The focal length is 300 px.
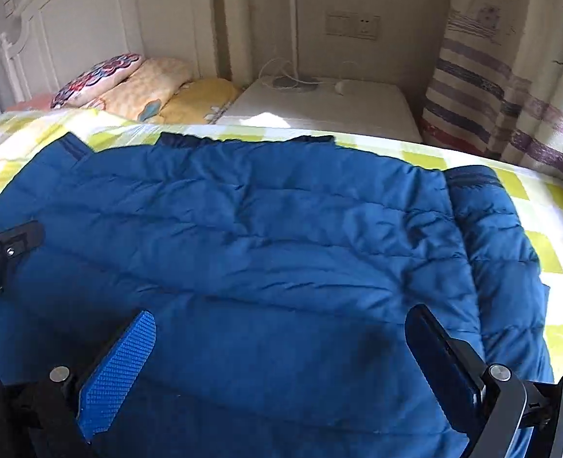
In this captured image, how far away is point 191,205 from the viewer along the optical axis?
0.661ft

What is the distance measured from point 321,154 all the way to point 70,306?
191 millimetres

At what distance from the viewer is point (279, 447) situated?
94mm

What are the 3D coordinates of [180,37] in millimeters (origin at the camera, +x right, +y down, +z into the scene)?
(-362, -681, 872)

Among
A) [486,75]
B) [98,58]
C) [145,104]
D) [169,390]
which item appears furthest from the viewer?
[98,58]

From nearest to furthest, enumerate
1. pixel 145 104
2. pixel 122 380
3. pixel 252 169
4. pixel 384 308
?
pixel 122 380, pixel 384 308, pixel 252 169, pixel 145 104

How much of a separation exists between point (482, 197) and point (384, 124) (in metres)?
0.57

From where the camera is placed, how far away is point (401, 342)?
4.84 inches

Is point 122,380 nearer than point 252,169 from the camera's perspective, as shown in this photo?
Yes

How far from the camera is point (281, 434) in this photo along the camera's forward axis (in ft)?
0.32

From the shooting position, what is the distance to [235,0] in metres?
0.75

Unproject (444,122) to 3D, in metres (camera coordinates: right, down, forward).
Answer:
(0.419, -0.272, 0.658)

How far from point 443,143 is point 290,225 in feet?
2.27

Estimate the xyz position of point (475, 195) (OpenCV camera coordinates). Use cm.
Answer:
(14.2, -2.4, 18.7)

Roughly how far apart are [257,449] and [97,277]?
125 millimetres

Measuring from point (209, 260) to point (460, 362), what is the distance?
0.13 meters

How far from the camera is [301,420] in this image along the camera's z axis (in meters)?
0.10

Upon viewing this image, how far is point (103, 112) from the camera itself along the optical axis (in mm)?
444

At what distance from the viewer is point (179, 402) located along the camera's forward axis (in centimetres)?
10.8

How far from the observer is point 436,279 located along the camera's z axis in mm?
148

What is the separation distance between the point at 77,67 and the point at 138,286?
1404mm

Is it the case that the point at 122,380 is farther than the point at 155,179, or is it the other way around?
the point at 155,179
